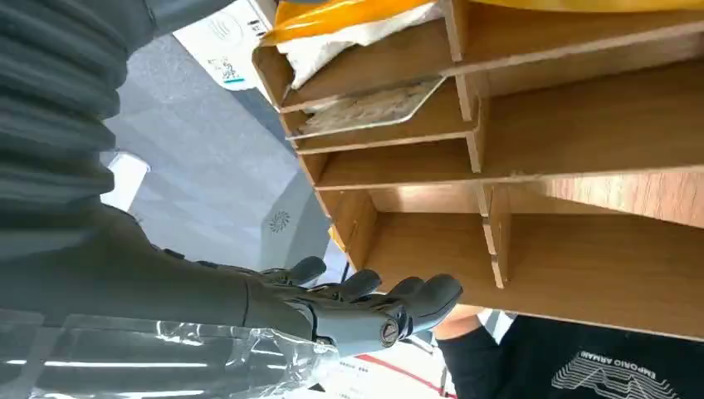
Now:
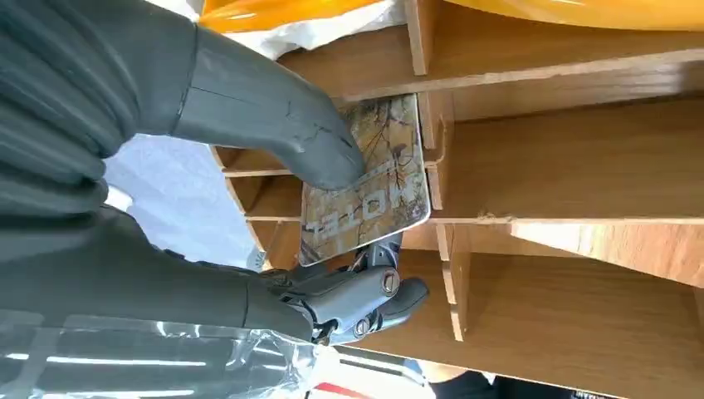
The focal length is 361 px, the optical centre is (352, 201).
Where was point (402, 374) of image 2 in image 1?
[411, 342]
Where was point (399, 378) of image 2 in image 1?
[408, 345]
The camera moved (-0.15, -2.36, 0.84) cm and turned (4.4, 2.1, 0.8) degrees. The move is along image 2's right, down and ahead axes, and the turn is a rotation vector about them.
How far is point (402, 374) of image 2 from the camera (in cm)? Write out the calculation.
Match in image 1: (411, 342)
Lens distortion: small
With the camera's turn undone = (411, 342) rotated by (-4.4, -2.1, -0.8) degrees = (401, 373)
Parallax in x = 401 - 402 = -1 px, too small to triangulate
Depth ≈ 545.2 cm
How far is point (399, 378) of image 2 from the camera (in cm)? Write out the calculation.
Match in image 1: (408, 345)
Lens distortion: small
With the camera's turn undone = (408, 345) rotated by (-4.4, -2.1, -0.8) degrees = (398, 377)
Parallax in x = 398 - 399 = -1 px, too small to triangulate
Depth ≈ 542.4 cm
